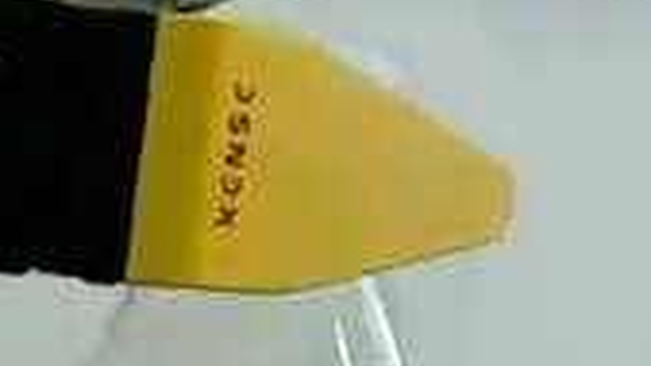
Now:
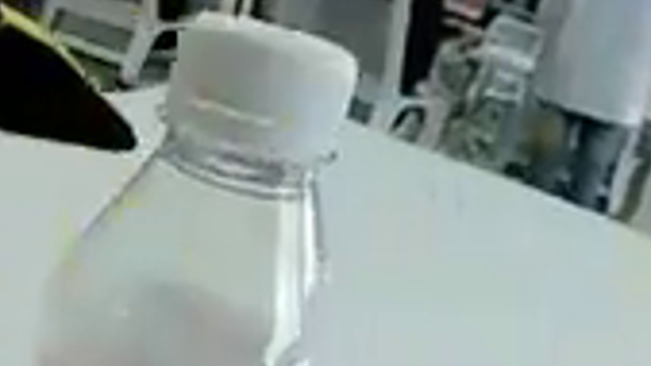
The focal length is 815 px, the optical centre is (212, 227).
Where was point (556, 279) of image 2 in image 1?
out of view
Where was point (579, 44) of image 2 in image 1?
out of view
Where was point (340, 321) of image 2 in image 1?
[574, 167]
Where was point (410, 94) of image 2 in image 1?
out of view
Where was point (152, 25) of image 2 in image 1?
out of view
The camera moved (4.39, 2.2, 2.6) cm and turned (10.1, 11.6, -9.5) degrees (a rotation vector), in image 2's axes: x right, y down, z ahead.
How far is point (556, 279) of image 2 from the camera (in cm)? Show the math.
Match in image 1: out of view, so can't triangulate
Estimated depth ≈ 62.2 cm
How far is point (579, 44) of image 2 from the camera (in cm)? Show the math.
Match in image 1: out of view, so can't triangulate
Estimated depth ≈ 235.3 cm
